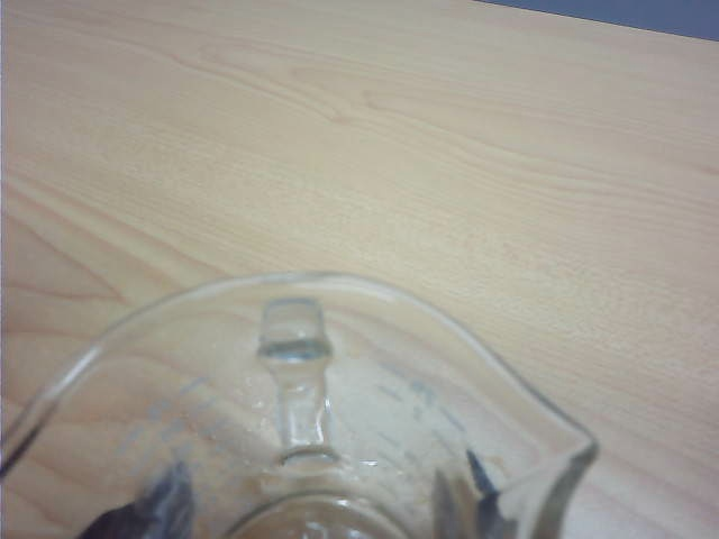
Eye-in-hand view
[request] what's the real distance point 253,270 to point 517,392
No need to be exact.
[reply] Straight line: 3 inches.
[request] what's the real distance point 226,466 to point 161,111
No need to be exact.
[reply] Straight line: 7 inches.
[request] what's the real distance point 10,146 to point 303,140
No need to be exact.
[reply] Straight line: 5 inches.
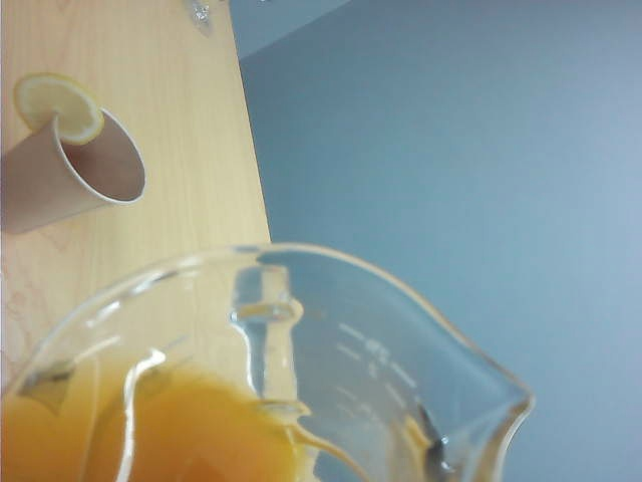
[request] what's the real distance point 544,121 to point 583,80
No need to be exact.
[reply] Straight line: 7 inches.
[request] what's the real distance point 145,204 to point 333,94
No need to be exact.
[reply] Straight line: 69 inches.
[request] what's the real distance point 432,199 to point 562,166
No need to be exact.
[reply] Straight line: 17 inches.
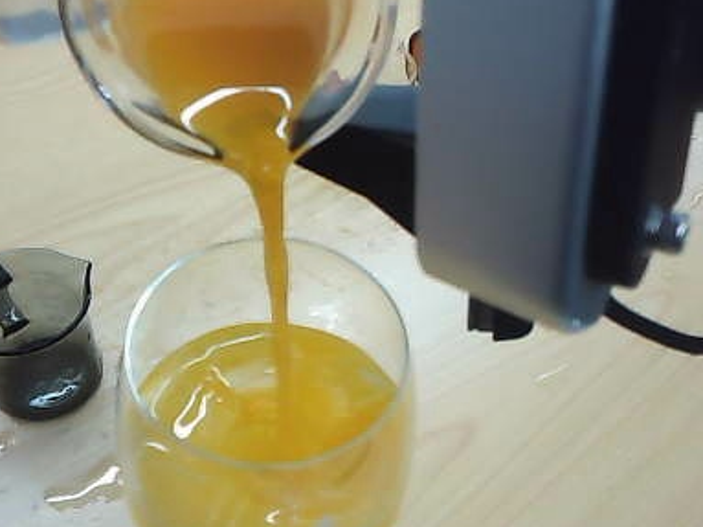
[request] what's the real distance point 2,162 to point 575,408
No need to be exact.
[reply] Straight line: 14 inches.
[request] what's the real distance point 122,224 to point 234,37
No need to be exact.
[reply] Straight line: 13 inches.
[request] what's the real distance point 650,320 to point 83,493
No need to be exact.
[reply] Straight line: 12 inches.
